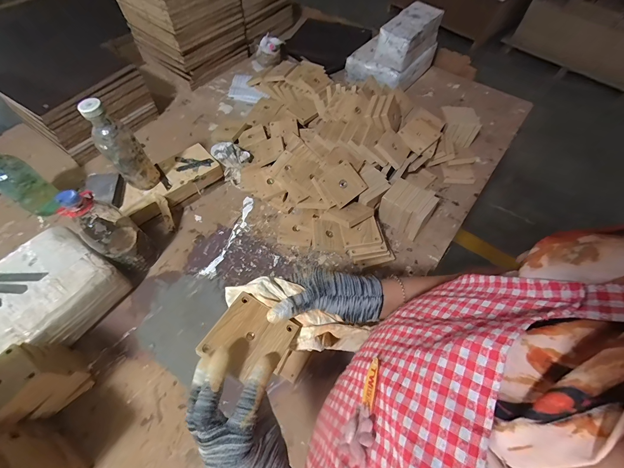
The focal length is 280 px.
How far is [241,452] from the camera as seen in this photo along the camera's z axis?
24.8 centimetres

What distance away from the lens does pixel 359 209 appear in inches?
25.63

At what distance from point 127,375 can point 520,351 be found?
0.642m

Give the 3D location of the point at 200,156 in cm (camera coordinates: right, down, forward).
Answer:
(-30.2, -20.8, 75.6)

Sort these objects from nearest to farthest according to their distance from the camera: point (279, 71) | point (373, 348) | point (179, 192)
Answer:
point (373, 348), point (179, 192), point (279, 71)

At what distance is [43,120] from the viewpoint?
2.258ft

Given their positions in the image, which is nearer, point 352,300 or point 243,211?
point 352,300

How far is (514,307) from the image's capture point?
0.189 meters

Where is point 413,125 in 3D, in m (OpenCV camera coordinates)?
(0.277, -0.296, 0.761)

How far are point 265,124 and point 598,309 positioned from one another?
88.4cm

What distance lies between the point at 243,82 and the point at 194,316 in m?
0.875

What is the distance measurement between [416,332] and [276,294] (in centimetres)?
18.7

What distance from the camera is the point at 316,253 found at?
26.52 inches

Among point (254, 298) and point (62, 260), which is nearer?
point (254, 298)

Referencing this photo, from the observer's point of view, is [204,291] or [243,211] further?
[243,211]

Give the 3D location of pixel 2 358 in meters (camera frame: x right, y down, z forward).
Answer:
(-0.470, 0.189, 0.425)

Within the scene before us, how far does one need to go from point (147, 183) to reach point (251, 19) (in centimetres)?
82.9

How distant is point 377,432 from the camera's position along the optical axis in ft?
0.609

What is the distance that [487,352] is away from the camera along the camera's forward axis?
0.516 ft

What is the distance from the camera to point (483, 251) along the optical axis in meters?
1.652

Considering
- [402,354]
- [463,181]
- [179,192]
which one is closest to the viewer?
[402,354]

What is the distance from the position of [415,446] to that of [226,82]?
46.82 inches

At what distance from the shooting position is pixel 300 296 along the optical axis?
13.18 inches
